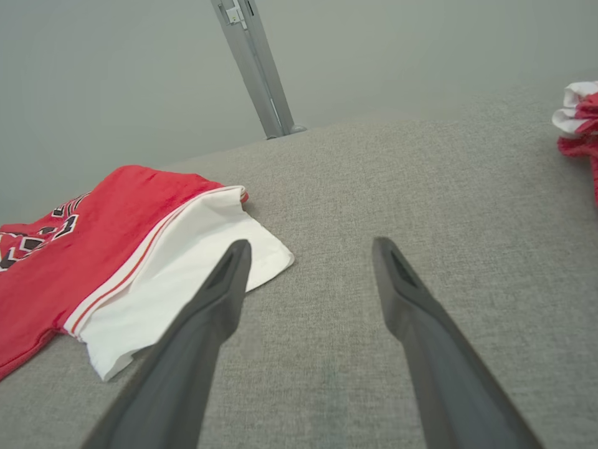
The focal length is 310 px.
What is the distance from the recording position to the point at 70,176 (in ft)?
2.749

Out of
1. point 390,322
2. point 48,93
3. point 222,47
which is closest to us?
point 390,322

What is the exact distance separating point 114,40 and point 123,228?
0.567 meters

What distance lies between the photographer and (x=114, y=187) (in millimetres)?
289

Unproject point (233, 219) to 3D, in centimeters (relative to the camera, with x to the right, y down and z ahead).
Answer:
(-5.1, -0.4, 24.1)

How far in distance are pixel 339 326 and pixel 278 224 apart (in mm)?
98

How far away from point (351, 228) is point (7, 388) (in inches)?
10.20

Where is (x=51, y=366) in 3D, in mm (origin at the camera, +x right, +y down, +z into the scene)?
(-166, 96, 200)

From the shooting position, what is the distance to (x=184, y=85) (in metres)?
0.655

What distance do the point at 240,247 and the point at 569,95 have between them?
238 mm

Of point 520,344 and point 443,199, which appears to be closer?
point 520,344

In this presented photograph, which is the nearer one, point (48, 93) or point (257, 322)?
point (257, 322)

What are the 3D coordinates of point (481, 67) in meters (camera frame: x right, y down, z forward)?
(0.358, -0.308, 0.590)

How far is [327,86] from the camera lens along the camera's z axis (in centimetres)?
64.5

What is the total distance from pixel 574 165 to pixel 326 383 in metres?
0.211

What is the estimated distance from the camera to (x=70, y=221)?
10.62 inches

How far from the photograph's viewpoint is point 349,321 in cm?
16.3

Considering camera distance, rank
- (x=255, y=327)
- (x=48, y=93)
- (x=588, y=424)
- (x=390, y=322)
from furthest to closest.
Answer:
(x=48, y=93)
(x=255, y=327)
(x=588, y=424)
(x=390, y=322)

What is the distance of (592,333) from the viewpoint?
12.7 centimetres

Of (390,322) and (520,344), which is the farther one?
(520,344)

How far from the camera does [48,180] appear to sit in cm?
85.4

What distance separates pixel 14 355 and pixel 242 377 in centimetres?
17.4

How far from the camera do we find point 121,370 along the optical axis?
0.595 feet
